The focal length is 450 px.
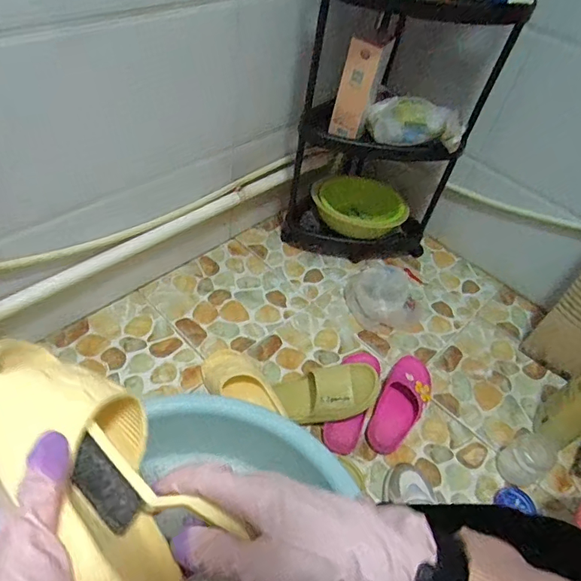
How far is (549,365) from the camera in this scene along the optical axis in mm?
1051

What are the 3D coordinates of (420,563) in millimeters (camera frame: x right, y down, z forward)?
(79, 166, 277)

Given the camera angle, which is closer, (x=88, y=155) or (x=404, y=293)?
(x=88, y=155)

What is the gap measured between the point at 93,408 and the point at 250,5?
0.814m

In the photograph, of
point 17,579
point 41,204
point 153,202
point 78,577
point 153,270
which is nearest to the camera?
point 17,579

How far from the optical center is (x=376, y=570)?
0.274m

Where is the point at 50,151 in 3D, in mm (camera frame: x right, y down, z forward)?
(-462, -267, 875)

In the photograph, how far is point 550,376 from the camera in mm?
1027

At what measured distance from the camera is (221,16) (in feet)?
2.795

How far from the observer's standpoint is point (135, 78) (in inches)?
34.40

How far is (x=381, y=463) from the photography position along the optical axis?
87.4 centimetres

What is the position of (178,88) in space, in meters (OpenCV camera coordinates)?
(-0.226, -0.409, 0.920)

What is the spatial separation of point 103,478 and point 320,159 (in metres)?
0.871

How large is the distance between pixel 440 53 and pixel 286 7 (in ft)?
1.094

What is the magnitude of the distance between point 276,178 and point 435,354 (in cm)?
57.5

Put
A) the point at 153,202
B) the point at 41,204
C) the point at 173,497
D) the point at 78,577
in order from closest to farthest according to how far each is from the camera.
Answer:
the point at 78,577
the point at 173,497
the point at 41,204
the point at 153,202

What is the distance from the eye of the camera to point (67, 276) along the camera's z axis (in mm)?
974

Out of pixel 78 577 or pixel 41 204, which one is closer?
pixel 78 577

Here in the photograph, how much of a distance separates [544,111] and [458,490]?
2.503 ft

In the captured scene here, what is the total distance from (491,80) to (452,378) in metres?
0.612

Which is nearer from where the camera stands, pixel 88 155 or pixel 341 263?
pixel 88 155

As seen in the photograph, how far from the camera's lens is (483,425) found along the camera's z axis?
0.935m

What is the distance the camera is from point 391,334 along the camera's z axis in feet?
3.493
